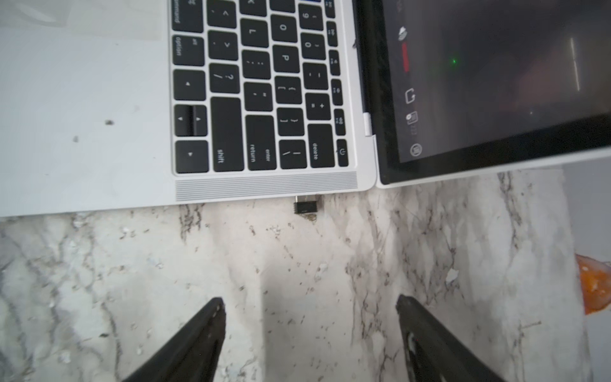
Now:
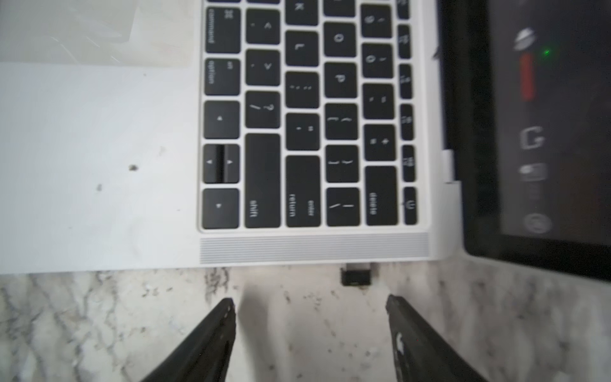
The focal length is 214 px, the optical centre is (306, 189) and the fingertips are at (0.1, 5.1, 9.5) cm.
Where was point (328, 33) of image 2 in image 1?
[274, 23]
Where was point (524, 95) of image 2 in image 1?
[404, 69]
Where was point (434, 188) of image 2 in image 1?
[358, 140]
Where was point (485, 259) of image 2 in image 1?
[393, 185]
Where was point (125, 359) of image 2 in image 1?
[105, 295]
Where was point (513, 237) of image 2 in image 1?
[406, 163]
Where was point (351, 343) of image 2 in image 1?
[306, 262]
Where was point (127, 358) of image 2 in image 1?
[107, 294]
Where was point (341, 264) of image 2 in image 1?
[293, 196]
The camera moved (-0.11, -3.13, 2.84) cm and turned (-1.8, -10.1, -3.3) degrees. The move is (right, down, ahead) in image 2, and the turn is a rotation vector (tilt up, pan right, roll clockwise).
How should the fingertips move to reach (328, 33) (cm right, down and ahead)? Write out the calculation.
Same point in image 1: (274, 23)
Lens distortion: small, but non-square pixels can throw off triangulation
Depth ~ 10.4 cm
Right of the camera ~ 1.0 cm
Down from the camera ~ -7.1 cm
Offset = (right, down, depth) - fingertips = (1.0, -7.1, 10.4) - (0.1, 5.1, 9.5) = (0.9, -12.2, 0.9) cm
Would closing now pinch that exact spot? no
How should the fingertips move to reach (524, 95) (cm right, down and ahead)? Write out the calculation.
Same point in image 1: (404, 69)
Lens distortion: small
With the camera's turn undone = (404, 69) rotated by (1.8, 10.1, 3.3) degrees = (465, 54)
Parallax in x = 465 - 524 = -59 px
Pixels from centre = 465 - 306 = 159 px
Depth = (focal length * move right - pixels from centre * move ahead) / parallax = (214 * (-0.11) - 159 * 2.84) / (-59) = (-23.54 - 451.56) / (-59) = -475.1 / (-59) = 8.1 cm
Right of the camera ~ 8.2 cm
Down from the camera ~ -3.3 cm
Offset = (right, down, depth) - fingertips = (8.2, -3.3, 8.1) - (0.1, 5.1, 9.5) = (8.1, -8.4, -1.4) cm
Would closing now pinch that exact spot? no
